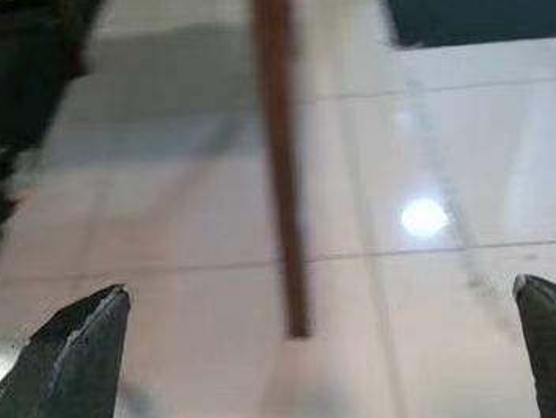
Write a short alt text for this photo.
Blurry gripper's-eye view of a shiny tiled floor
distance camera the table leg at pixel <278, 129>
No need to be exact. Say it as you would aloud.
Thirty inches
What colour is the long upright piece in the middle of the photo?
It is reddish brown.
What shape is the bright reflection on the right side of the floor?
Roughly round or oval
